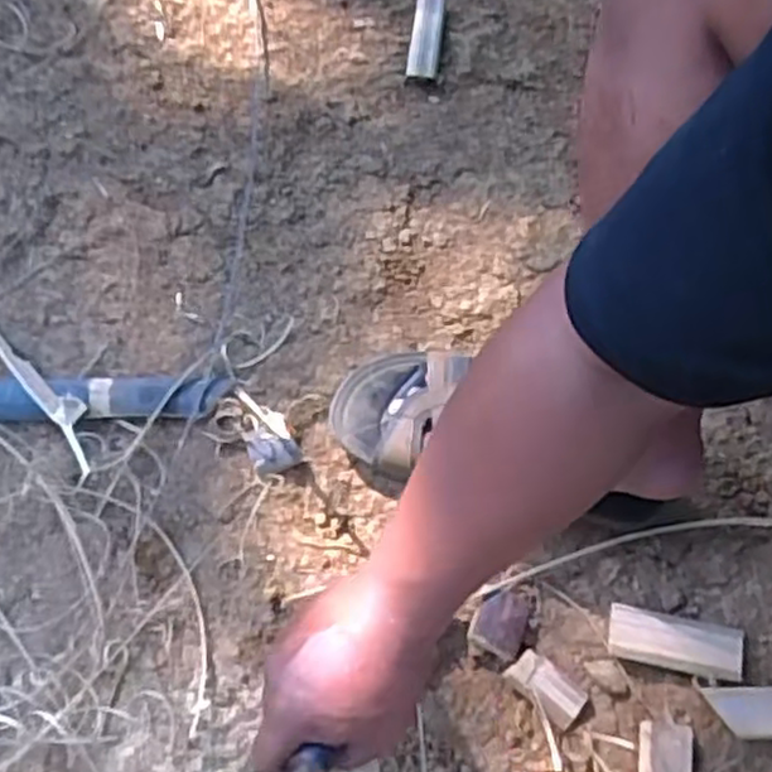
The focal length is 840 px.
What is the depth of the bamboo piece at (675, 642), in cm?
63.7
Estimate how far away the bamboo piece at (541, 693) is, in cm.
62.1
